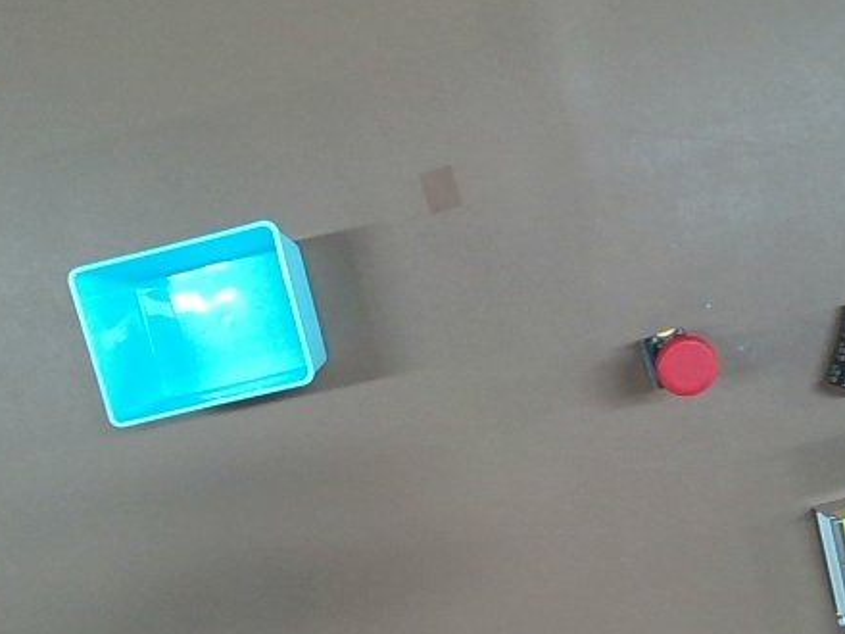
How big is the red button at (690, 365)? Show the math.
True size ≈ 4.0 cm
Opposite edges: (655, 365), (719, 365)
Size in the image = 719 − 655 = 64 px
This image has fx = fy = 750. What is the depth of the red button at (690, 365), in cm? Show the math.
Distance from the camera = focal length × true size ÷ size in the image = 750 × 4.0 ÷ 64 = 46.9 cm
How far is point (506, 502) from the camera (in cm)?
56.5
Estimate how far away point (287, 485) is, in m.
0.570
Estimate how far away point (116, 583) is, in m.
0.586
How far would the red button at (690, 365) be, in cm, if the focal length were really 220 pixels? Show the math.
Distance from the camera = focal length × true size ÷ size in the image = 220 × 4.0 ÷ 64 = 13.8 cm
